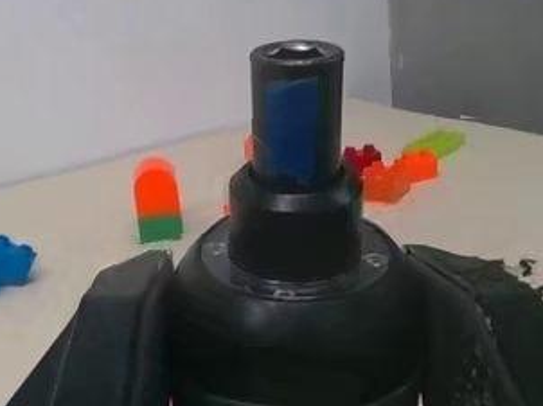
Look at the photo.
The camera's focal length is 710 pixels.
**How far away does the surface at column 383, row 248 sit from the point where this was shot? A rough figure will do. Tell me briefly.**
Somewhere near 9 centimeters.

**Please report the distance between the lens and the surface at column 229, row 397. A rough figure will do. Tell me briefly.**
Close to 8 centimeters.

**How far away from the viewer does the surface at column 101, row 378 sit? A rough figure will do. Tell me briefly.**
Depth: 7 centimeters.

